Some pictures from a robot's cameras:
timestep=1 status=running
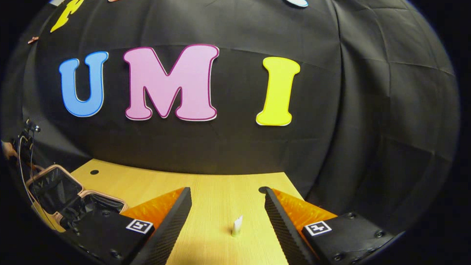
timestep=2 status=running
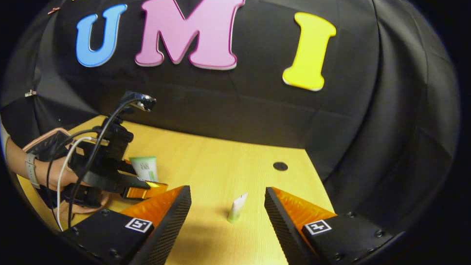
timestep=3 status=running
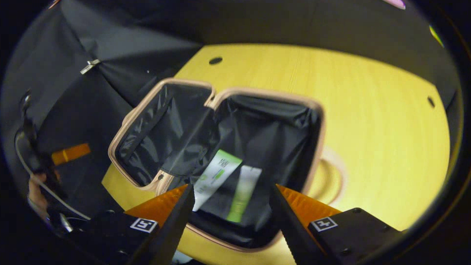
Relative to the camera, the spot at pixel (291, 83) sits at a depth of 41.0 cm.
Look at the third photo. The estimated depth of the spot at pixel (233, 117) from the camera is 37.8 cm.
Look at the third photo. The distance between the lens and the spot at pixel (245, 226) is 23.8 cm.
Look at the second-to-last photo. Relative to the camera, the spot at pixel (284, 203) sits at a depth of 11.4 cm.
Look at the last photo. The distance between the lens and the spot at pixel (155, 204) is 9.8 cm.
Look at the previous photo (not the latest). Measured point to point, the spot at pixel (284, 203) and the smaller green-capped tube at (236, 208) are 20.5 cm apart.
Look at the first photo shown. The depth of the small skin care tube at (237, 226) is 34.9 cm.
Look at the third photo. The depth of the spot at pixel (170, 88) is 43.1 cm.
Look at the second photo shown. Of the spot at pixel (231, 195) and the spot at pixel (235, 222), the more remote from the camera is the spot at pixel (231, 195).
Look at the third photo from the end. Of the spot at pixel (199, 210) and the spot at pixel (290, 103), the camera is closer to the spot at pixel (199, 210).
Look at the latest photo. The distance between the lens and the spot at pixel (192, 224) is 22.1 cm.
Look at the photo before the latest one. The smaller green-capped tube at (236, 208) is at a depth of 28.3 cm.
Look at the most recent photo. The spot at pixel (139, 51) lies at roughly 51.4 cm from the camera.
